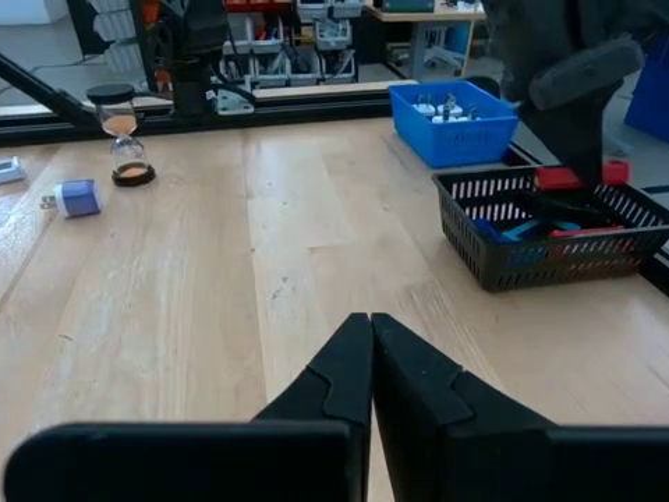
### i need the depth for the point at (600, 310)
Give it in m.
Approx. 0.326m.

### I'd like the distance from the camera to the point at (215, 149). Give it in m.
Approx. 0.573m.

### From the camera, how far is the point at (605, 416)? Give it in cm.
Approx. 25.4cm.

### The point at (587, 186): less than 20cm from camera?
No.

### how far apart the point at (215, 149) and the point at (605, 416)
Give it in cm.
Approx. 49.3cm.

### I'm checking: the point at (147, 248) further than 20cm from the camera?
Yes.

